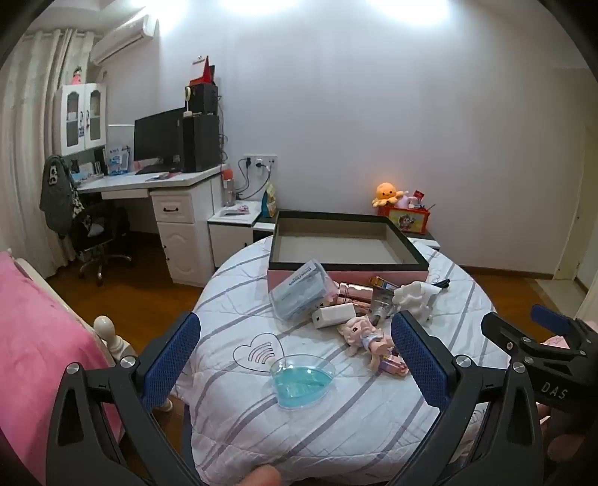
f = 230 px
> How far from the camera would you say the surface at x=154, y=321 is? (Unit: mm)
It's roughly 1135 millimetres from the lens.
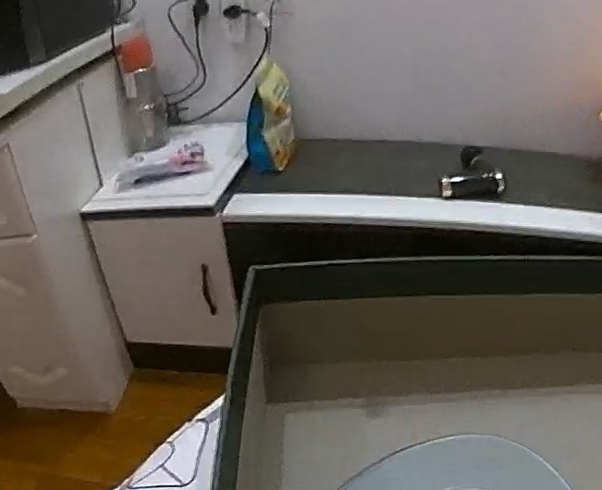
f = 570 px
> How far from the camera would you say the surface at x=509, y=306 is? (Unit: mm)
It's roughly 232 millimetres from the lens.
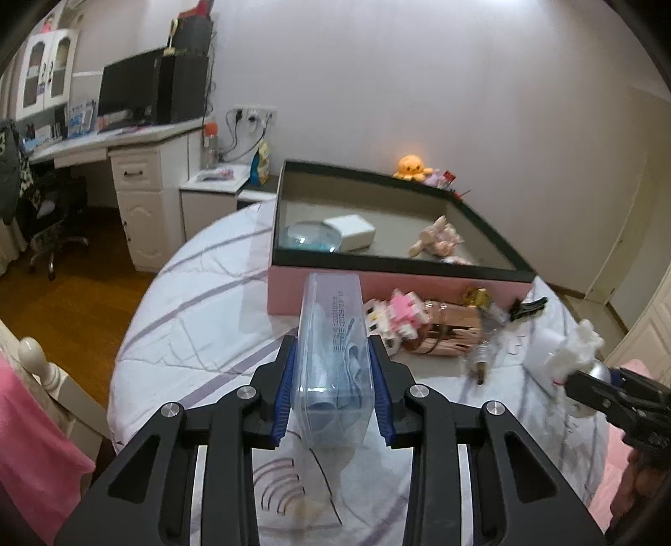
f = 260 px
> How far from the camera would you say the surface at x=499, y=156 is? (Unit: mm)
It's roughly 1220 millimetres from the lens.
